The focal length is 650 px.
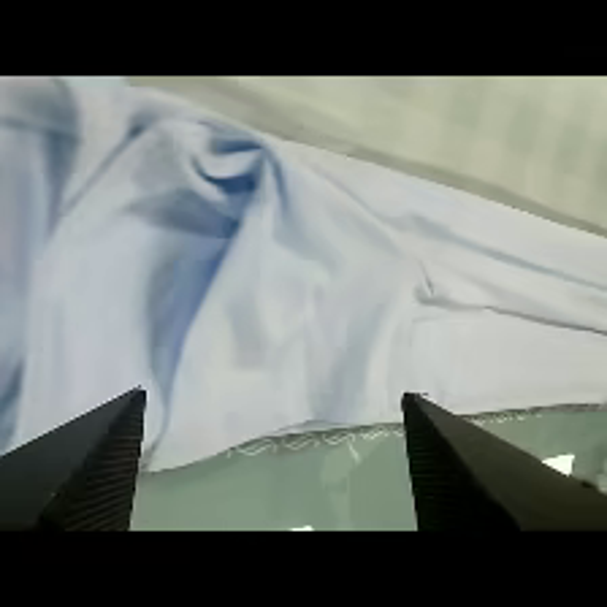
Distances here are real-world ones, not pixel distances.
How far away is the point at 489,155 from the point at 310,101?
17.0 centimetres

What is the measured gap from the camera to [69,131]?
268 millimetres

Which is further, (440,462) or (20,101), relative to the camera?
(20,101)

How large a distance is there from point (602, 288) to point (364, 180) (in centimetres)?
35.1

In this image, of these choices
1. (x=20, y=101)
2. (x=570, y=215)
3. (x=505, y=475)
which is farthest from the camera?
(x=570, y=215)

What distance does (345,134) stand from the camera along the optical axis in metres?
0.363

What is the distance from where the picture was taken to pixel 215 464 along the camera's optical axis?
366 mm

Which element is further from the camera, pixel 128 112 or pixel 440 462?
pixel 128 112

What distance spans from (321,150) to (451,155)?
0.114 meters

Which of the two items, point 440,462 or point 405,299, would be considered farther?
point 405,299

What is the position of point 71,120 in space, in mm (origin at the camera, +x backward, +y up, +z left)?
(-266, 79, 86)

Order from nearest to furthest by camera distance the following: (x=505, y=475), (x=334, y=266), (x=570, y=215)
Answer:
(x=505, y=475) < (x=334, y=266) < (x=570, y=215)

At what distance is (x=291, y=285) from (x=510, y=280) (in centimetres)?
22.9

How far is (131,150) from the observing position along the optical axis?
0.286m

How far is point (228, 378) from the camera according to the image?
1.177ft

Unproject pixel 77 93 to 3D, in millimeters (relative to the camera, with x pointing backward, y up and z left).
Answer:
(-262, 89, 83)

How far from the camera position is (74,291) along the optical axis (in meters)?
0.288

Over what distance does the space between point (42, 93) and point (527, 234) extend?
386 millimetres

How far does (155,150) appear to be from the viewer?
0.967 ft

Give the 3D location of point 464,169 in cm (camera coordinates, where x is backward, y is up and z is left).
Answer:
(-43.9, 9.8, -12.3)

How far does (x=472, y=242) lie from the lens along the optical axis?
47.1 cm

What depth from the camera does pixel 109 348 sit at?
30.6cm

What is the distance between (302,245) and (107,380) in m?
0.132
